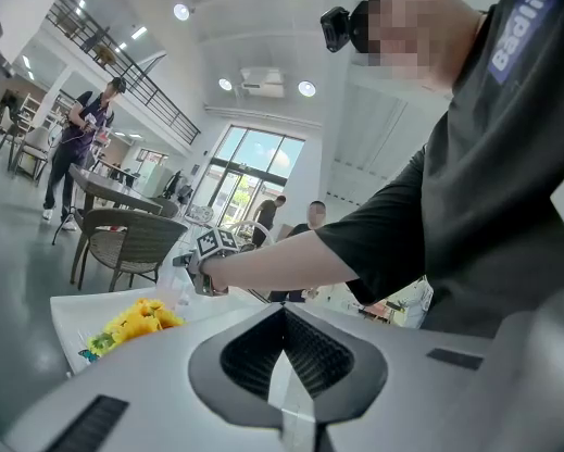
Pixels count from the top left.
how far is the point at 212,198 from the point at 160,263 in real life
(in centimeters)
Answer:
528.9
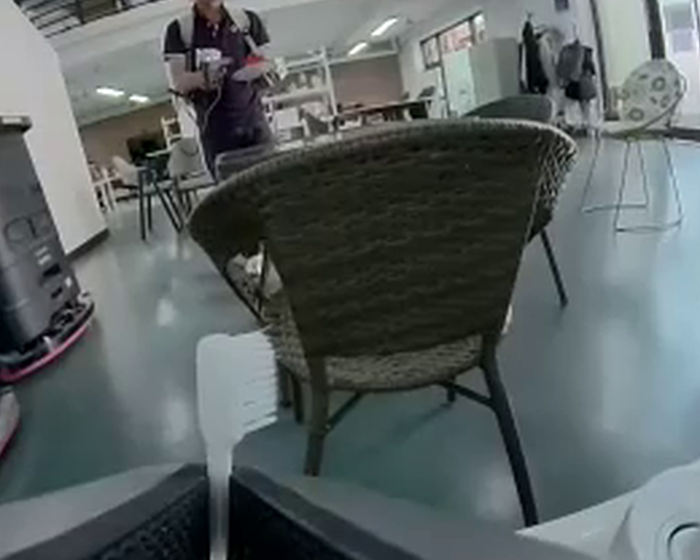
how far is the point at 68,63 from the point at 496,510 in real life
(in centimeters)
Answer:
627.4
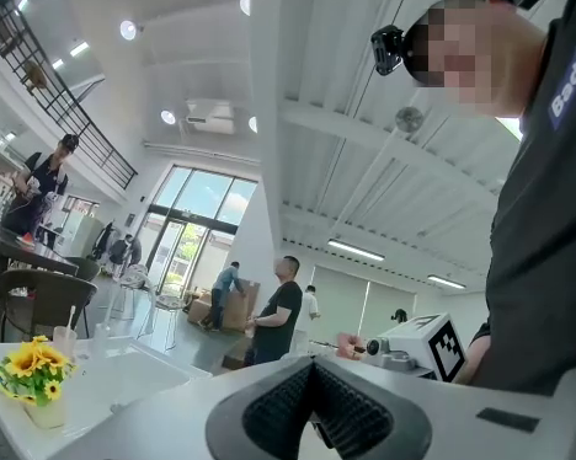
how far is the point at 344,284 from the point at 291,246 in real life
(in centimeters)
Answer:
182.1
